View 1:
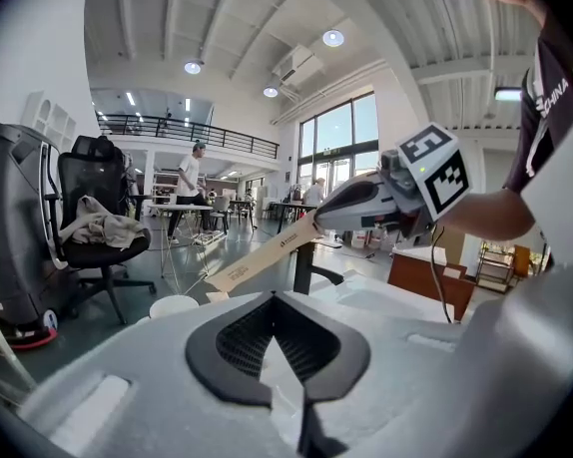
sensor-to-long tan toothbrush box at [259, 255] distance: 0.2 m.
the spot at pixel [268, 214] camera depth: 5.8 m.
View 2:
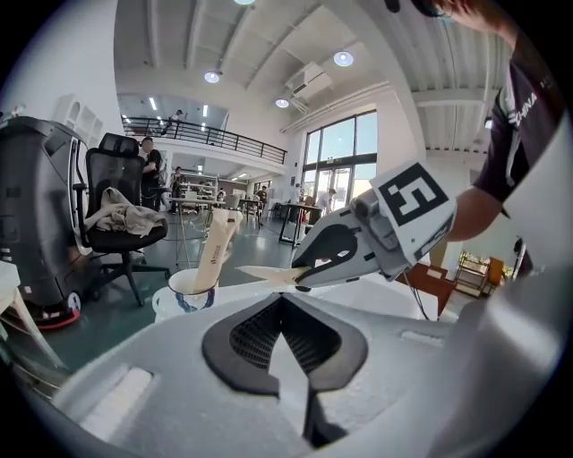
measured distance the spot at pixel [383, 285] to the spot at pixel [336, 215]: 0.4 m.
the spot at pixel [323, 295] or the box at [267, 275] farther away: The spot at pixel [323, 295].
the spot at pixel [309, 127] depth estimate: 5.5 m.
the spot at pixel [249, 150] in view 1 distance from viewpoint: 5.8 m.
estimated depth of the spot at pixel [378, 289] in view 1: 0.5 m.
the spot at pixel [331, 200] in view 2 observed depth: 4.8 m.
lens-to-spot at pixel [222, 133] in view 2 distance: 4.9 m.
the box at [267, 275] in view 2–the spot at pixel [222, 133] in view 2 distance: 6.8 m.
